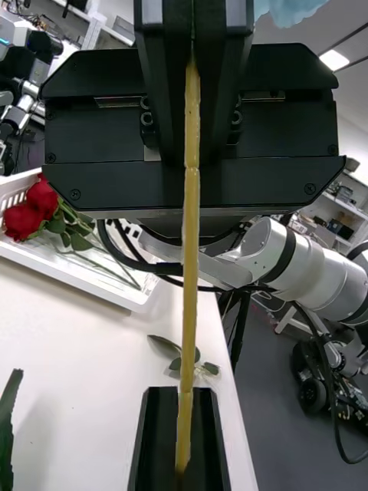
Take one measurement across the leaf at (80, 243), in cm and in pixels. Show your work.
Real span ≈ 3.0 cm
Edge pixels: (75, 250), (84, 238)
Span in the image = √((84 - 75)² + (250 - 238)²) = 15 px
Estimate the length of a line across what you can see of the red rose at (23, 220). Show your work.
Real span ≈ 7.2 cm
Edge pixels: (21, 203), (26, 237)
Span in the image = √((26 - 21)² + (237 - 203)²) = 34 px
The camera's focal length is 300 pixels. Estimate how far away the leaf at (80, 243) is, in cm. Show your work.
Depth = focal length × real span / span in the image = 300 × 3.0 / 15 = 60.0 cm
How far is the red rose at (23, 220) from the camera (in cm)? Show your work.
Depth = focal length × real span / span in the image = 300 × 7.2 / 34 = 63.5 cm
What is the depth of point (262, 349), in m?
2.318
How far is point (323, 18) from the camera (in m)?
3.338
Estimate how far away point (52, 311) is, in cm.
50.0
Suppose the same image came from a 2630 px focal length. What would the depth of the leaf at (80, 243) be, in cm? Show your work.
Depth = focal length × real span / span in the image = 2630 × 3.0 / 15 = 526.0 cm
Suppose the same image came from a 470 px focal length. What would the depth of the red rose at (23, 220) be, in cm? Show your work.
Depth = focal length × real span / span in the image = 470 × 7.2 / 34 = 99.5 cm
